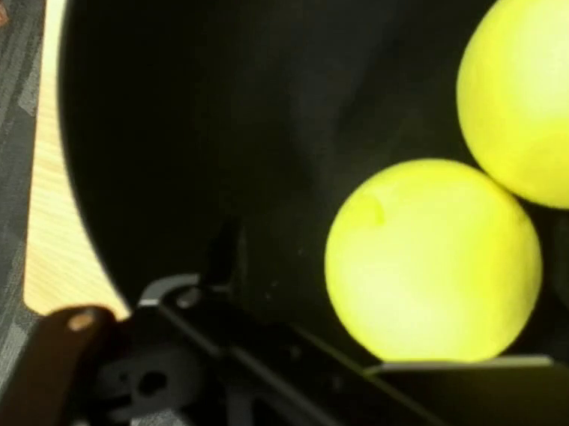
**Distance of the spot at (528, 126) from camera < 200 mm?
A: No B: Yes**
B

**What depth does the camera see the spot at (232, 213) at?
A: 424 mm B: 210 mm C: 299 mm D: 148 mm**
B

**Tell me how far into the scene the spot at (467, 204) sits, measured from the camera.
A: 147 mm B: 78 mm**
A

